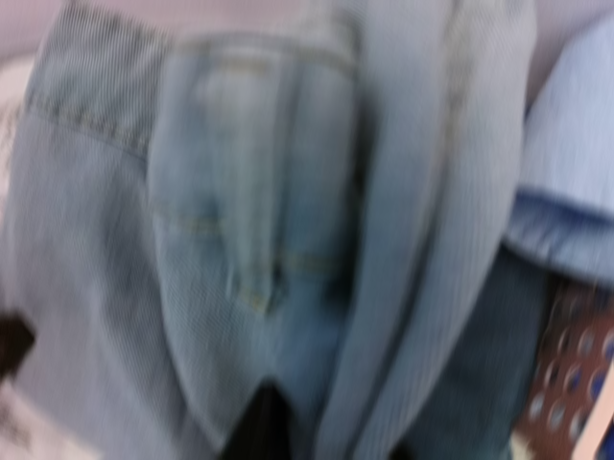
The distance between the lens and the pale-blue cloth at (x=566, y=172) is 8.3 centimetres.
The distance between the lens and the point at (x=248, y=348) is 9.0 centimetres.
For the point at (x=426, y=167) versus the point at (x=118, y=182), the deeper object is the point at (x=118, y=182).
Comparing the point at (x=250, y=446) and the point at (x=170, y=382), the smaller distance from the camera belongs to the point at (x=250, y=446).
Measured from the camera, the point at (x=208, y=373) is 9.2 centimetres away.
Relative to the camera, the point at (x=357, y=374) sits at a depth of 7.0 centimetres.
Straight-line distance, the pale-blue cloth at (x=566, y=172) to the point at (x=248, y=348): 11.5 centimetres.
